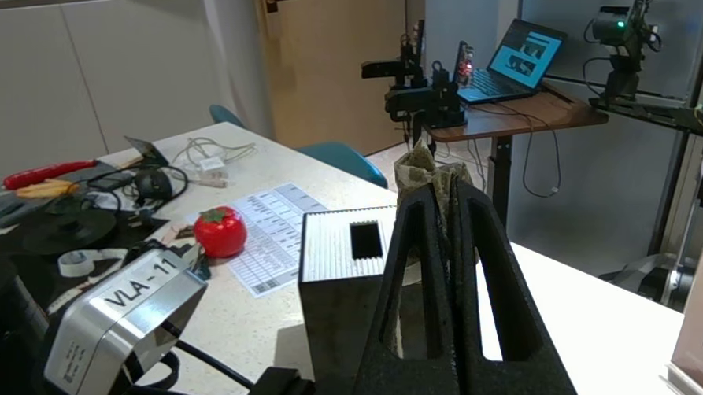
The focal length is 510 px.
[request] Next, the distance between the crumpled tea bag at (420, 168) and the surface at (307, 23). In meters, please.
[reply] 2.63 metres.
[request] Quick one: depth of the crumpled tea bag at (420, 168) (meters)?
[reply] 0.14 metres.
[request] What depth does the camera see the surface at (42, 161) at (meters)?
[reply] 2.00 metres.
